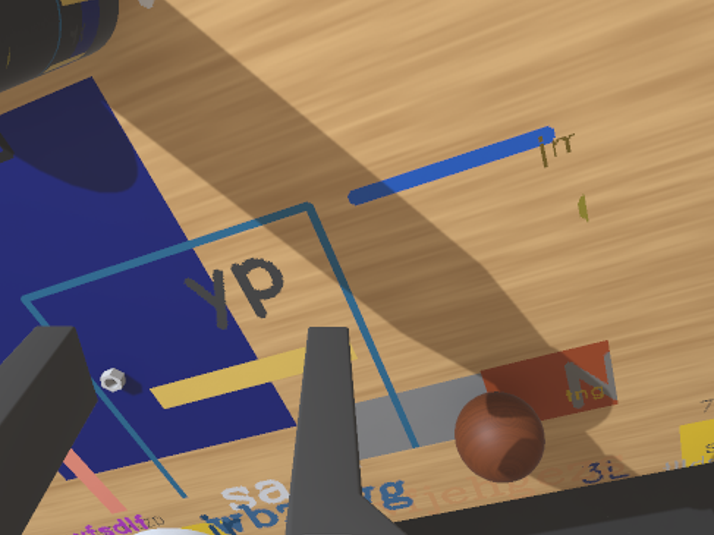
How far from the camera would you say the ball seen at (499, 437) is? 23.1 cm.
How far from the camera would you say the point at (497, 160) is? 20.2 cm.
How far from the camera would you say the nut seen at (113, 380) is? 26.5 cm.
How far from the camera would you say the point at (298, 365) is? 25.7 cm.
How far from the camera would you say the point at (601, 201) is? 21.0 cm.
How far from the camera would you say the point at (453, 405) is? 26.7 cm.
